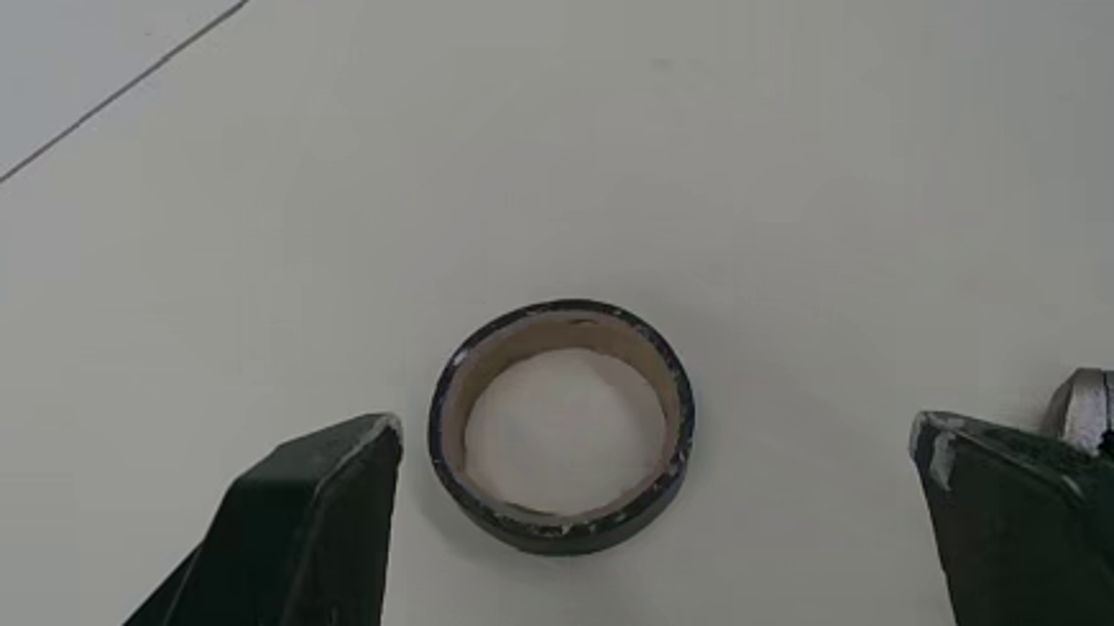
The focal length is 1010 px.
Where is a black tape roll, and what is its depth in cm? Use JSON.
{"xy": [606, 330], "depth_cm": 16.8}
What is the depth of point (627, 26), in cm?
20.2
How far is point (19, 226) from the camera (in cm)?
19.6
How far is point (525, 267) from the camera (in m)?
0.180
